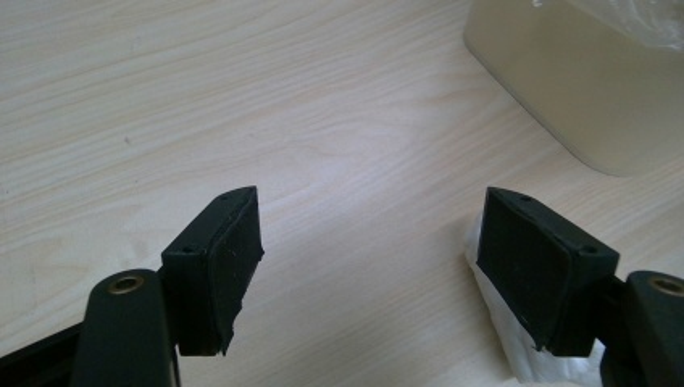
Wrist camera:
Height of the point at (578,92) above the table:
3 cm.
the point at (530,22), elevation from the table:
4 cm.
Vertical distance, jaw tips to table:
6 cm.
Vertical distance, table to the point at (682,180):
0 cm.
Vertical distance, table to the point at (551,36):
5 cm.
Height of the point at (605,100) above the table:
4 cm.
